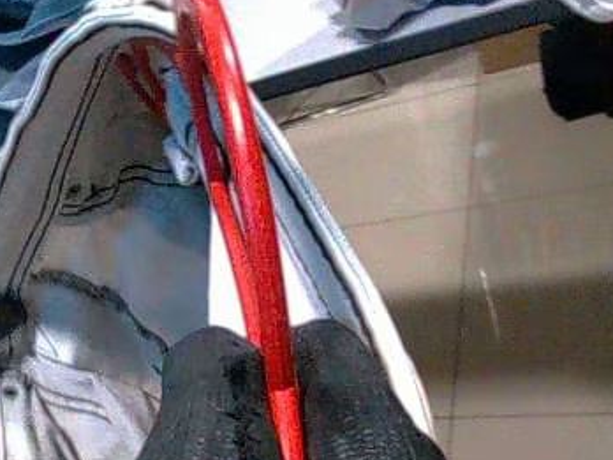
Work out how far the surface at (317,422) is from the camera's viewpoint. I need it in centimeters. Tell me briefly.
7.2 cm, roughly.

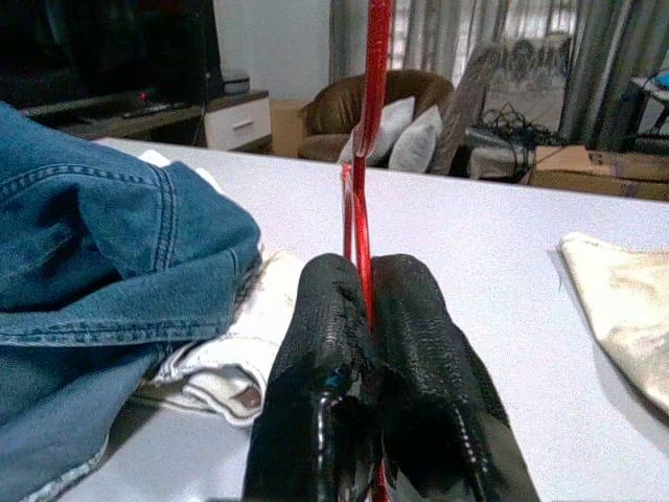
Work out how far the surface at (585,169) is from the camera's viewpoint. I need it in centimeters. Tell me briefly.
123.5 cm, roughly.

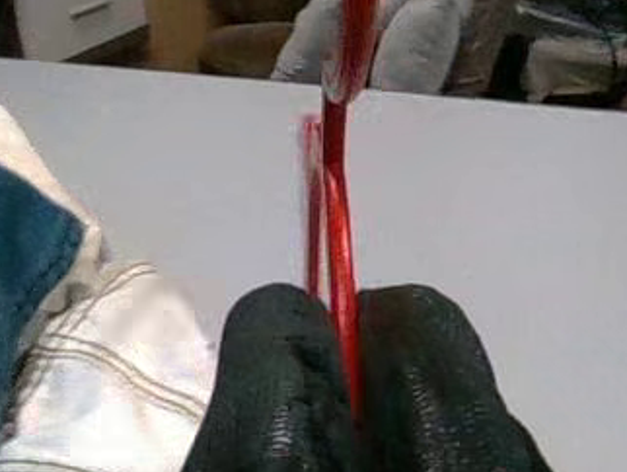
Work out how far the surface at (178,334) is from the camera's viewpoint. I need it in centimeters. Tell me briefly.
26.0 cm, roughly.

